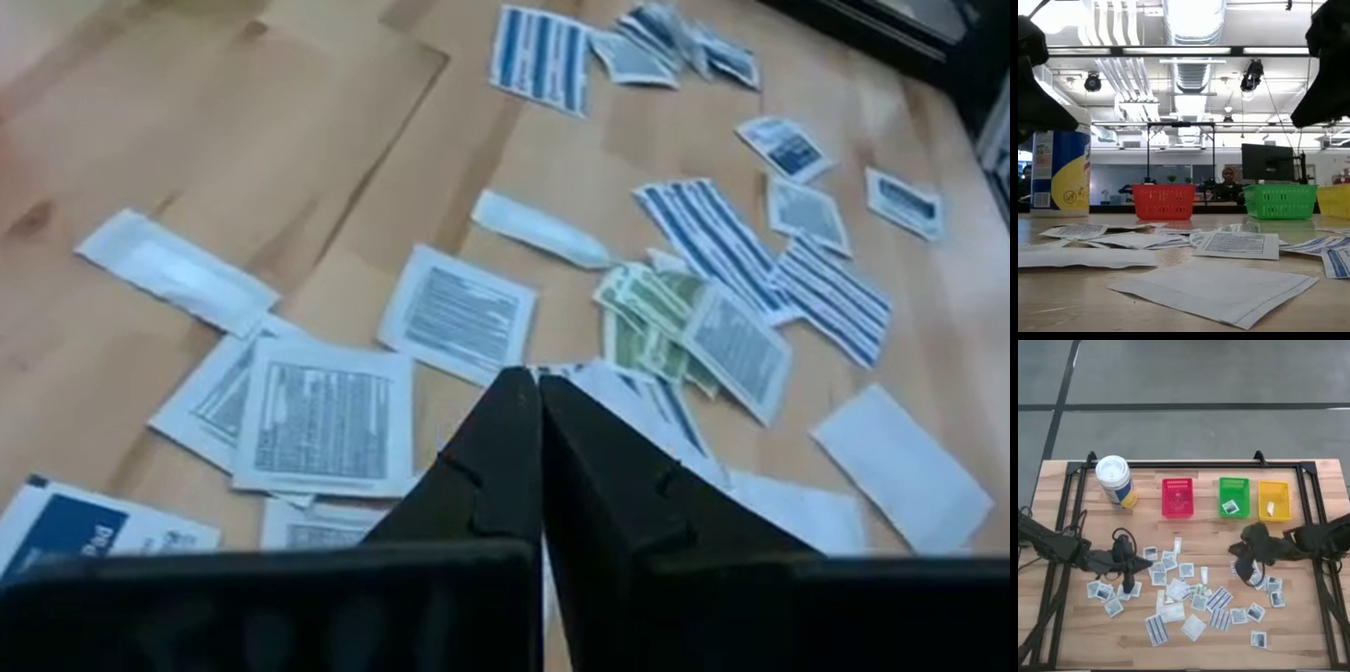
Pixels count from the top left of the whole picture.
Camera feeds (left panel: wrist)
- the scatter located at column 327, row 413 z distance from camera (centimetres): 21.4
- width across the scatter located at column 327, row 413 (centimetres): 5.0
